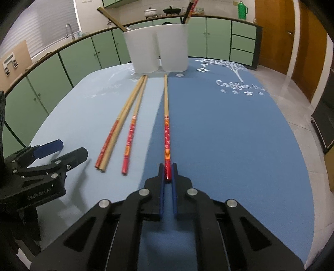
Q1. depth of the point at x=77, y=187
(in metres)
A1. About 0.121 metres from the camera.

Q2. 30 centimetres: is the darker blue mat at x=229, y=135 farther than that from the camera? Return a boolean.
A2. false

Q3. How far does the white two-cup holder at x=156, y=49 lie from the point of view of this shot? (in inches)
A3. Close to 9.8 inches.

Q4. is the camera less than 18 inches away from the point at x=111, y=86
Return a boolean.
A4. true

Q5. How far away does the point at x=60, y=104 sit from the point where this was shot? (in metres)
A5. 0.283 metres.

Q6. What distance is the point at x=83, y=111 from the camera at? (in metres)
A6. 0.225 metres.

